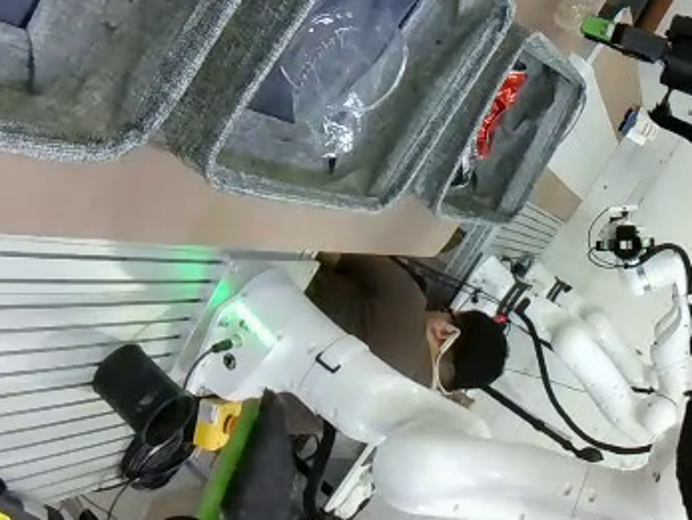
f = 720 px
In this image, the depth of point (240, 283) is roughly 97 centimetres.
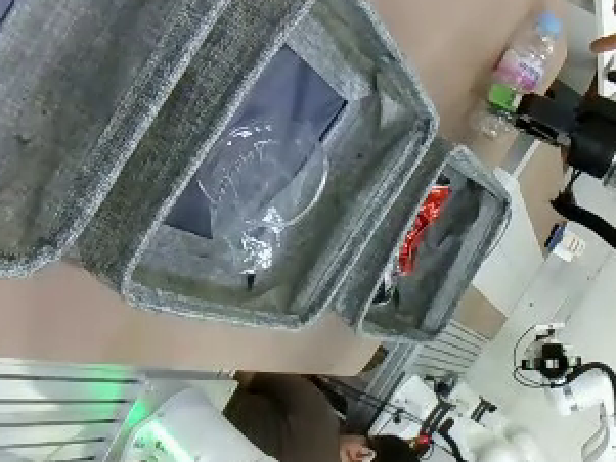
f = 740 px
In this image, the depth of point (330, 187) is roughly 66 centimetres.
